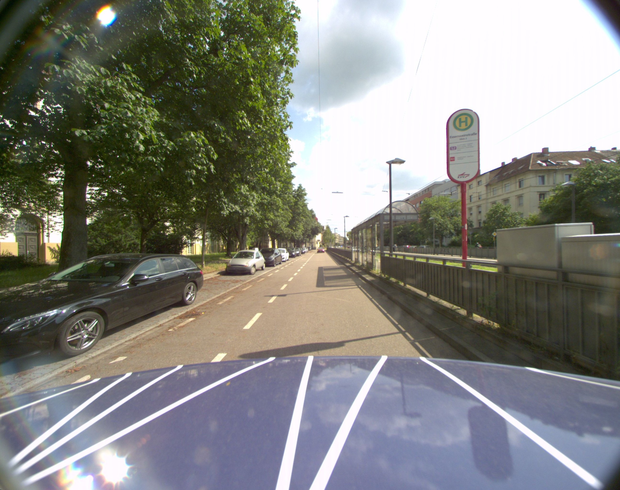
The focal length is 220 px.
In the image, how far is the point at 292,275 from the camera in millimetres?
12936

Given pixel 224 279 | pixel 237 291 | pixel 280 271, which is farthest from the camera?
pixel 280 271

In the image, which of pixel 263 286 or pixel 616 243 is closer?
pixel 263 286

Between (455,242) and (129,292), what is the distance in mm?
50794

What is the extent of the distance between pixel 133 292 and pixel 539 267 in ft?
21.3

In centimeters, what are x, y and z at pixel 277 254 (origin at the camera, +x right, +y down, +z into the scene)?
(-289, 65, 1868)

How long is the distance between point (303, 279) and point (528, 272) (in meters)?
9.32

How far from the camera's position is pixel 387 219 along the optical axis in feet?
29.5

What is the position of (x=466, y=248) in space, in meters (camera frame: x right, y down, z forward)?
(2.87, 0.02, 4.01)

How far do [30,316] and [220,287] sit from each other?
650cm

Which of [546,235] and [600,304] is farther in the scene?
[546,235]

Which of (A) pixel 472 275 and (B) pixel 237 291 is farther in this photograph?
(B) pixel 237 291

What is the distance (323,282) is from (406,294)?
14.7 ft

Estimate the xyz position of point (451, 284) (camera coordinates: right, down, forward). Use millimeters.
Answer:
(2683, 698, 4154)

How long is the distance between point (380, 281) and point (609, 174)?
27.6 m

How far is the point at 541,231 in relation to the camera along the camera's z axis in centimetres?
2606

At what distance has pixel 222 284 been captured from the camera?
10.2 m

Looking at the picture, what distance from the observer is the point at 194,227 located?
81.0 ft

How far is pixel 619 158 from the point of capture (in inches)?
1196

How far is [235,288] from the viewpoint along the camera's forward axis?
9.29 m

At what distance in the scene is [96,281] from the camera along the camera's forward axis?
511 centimetres

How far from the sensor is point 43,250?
20972mm

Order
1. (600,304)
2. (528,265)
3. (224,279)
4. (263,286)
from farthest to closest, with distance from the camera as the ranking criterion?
(224,279)
(263,286)
(528,265)
(600,304)
